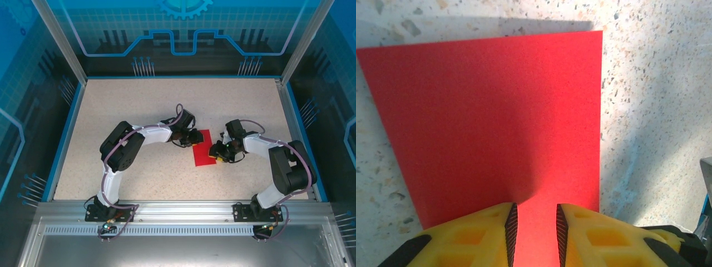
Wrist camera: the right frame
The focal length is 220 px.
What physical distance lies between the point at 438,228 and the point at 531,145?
0.148 feet

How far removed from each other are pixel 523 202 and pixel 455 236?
3.8 centimetres

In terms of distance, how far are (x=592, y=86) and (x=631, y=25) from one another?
0.172ft

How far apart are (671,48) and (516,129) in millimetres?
156

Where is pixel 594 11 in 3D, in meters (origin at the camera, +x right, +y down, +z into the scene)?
(0.030, -0.060, 0.105)

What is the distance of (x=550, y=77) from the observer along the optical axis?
90 millimetres

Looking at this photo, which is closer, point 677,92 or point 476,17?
point 476,17

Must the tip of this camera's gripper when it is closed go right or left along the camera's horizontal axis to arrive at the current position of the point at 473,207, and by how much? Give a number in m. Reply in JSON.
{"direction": "left", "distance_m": 0.025}

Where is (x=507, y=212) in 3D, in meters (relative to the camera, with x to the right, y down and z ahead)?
(-0.010, 0.029, 0.078)

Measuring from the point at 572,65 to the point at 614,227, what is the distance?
0.067m

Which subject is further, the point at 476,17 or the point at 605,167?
the point at 605,167

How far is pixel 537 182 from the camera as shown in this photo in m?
0.100

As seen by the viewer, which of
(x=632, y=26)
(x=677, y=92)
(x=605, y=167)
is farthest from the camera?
(x=677, y=92)

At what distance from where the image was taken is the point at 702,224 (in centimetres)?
48.4

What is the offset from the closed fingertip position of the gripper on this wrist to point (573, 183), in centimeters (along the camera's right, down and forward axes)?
(2.0, -0.7, 2.3)

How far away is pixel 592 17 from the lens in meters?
0.106

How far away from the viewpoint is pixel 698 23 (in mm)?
191

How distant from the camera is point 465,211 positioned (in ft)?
0.269

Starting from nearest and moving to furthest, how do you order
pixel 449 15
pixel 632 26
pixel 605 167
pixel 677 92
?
1. pixel 449 15
2. pixel 632 26
3. pixel 605 167
4. pixel 677 92

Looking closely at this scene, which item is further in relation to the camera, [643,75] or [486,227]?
[643,75]

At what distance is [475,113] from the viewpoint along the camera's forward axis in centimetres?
7.4

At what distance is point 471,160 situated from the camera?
7.8 cm

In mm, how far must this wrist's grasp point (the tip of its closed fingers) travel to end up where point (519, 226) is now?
16

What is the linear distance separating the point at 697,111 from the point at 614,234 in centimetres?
25.9

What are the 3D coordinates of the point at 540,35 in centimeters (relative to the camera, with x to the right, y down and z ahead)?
(0.2, -3.8, 8.3)

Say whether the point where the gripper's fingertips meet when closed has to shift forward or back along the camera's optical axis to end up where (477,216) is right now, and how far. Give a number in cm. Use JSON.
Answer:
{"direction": "back", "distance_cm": 1.7}

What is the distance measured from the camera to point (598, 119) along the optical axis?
0.119 meters
